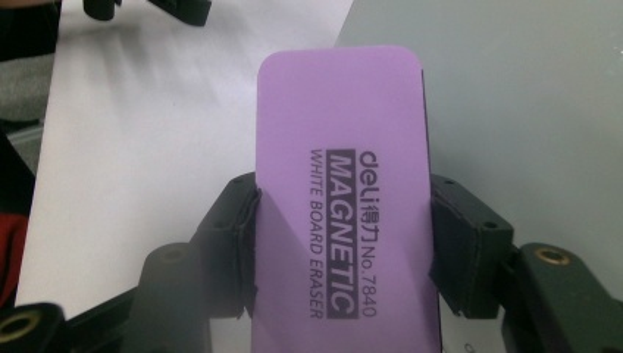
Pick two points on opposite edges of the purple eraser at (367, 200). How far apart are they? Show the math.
Physical size: about 4.6 cm
Endpoints: (262, 200), (429, 200)
Size in pixels = 429 - 262 = 167 px
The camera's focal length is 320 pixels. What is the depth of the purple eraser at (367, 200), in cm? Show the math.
Distance = focal length * physical size / size in pixels = 320 * 4.6 / 167 = 8.8 cm
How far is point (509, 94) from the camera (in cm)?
11.7
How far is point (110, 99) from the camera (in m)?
0.248
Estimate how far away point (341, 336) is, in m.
0.083
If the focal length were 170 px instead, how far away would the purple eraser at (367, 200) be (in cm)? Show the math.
Distance = focal length * physical size / size in pixels = 170 * 4.6 / 167 = 4.7 cm
